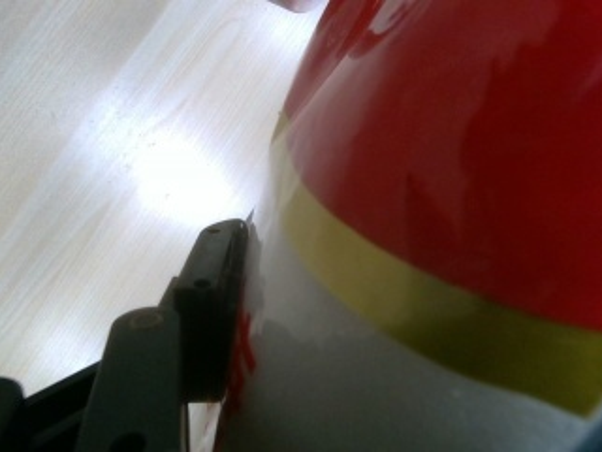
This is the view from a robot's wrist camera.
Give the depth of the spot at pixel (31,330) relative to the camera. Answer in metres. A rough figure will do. Approx. 0.27 metres.
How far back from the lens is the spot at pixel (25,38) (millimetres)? Approx. 153 millimetres.
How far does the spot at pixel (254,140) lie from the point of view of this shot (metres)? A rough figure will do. Approx. 0.49 metres.
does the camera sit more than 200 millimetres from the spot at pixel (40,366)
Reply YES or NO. YES.
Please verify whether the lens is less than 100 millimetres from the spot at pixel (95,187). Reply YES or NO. NO.
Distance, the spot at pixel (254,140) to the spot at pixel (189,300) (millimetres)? Approx. 421 millimetres.
